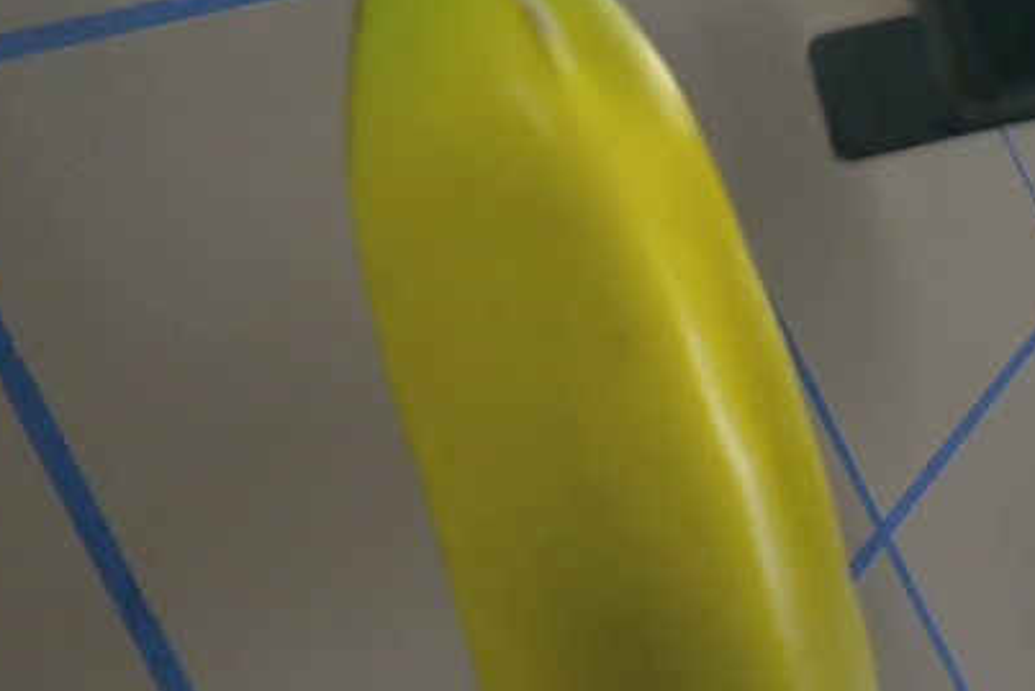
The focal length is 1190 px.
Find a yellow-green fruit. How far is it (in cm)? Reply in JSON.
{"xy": [594, 378], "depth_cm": 11.8}
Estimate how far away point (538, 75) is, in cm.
12.3
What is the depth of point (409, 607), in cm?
46.9
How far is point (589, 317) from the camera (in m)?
0.12
